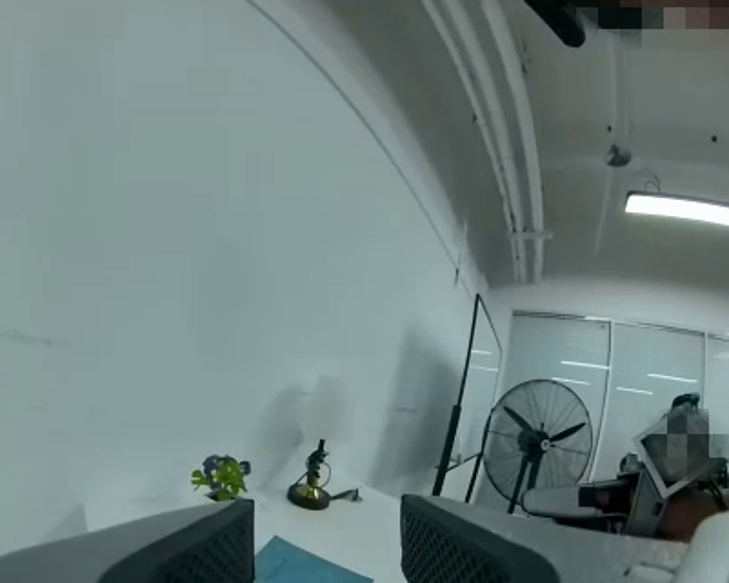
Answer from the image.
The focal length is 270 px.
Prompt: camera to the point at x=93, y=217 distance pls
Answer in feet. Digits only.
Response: 1.3

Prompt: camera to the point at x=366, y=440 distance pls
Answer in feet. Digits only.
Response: 3.6

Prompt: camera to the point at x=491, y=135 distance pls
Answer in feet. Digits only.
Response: 5.6

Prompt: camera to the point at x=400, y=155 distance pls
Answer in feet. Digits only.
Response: 4.7

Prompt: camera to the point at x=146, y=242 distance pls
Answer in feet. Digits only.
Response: 1.6

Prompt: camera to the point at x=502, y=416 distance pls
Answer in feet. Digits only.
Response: 4.9

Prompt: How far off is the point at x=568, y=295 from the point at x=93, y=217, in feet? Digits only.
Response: 12.6

